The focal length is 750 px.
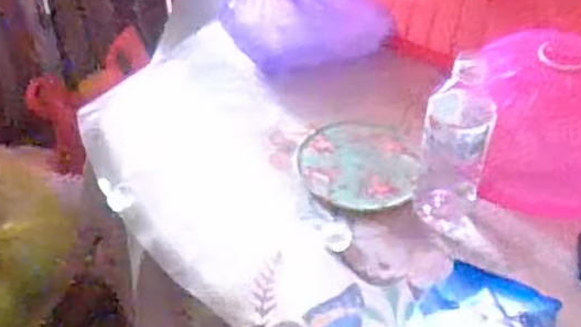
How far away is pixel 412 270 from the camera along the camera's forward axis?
793 millimetres

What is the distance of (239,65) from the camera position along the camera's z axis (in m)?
1.067

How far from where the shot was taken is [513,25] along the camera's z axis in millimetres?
1072

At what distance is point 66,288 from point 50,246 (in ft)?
0.216

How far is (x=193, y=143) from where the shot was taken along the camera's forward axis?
3.282 ft

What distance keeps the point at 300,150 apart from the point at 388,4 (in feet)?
0.979

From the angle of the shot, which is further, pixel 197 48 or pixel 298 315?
pixel 197 48

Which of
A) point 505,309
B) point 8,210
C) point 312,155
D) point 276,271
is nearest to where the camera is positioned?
point 505,309

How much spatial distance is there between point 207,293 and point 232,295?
2.5cm

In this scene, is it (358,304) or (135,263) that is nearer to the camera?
(358,304)

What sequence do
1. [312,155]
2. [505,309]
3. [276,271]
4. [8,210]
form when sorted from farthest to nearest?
[8,210] > [312,155] > [276,271] > [505,309]

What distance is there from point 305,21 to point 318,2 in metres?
0.034

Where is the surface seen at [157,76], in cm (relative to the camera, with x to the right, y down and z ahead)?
(-18.6, -12.0, 104.8)

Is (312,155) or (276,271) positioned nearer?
(276,271)

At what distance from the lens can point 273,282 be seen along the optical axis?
78.5 cm

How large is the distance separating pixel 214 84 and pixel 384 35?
24.9 centimetres

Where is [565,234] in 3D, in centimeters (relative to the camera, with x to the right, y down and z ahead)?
(30.5, 7.9, 82.1)

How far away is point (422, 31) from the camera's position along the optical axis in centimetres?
106.5

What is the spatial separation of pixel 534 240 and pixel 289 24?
0.428 metres

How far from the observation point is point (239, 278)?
2.583 ft

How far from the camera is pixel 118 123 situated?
3.274 feet

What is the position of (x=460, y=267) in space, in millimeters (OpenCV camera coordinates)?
(174, 107, 757)

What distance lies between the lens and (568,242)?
0.814 meters
